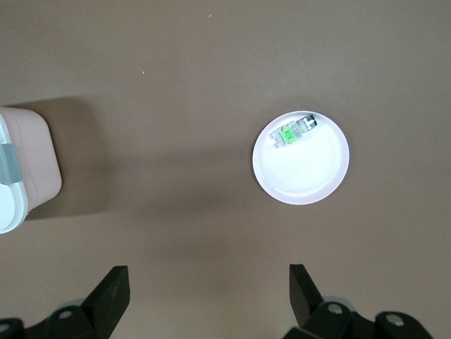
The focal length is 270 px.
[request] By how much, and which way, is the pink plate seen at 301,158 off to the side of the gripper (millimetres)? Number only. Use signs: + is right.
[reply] 162
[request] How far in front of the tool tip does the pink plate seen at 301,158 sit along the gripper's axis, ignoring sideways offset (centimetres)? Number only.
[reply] 38.5
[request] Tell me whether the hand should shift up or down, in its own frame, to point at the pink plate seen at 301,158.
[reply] up
